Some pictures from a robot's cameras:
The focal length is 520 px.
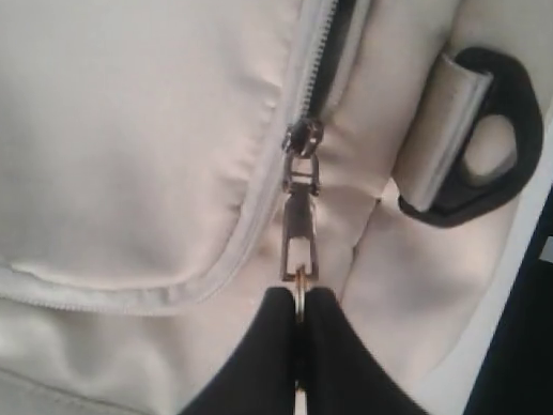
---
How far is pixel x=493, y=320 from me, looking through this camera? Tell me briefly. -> 0.329 m from the camera.
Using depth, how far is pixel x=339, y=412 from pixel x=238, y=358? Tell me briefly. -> Approximately 0.020 m.
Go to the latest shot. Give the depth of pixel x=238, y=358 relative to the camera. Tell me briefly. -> Approximately 0.086 m.
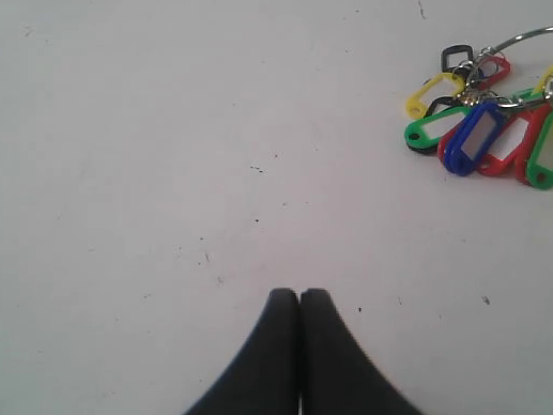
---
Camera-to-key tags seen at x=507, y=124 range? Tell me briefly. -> 0.312 m from the camera.
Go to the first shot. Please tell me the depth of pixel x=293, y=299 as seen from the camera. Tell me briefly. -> The camera is 0.110 m from pixel x=293, y=299.
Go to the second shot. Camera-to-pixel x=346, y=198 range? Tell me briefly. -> Estimated at 0.305 m.
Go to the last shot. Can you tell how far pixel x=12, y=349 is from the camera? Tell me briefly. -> Estimated at 0.257 m.
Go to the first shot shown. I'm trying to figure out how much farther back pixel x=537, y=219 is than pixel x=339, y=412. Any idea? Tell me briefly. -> My estimate is 0.259 m.
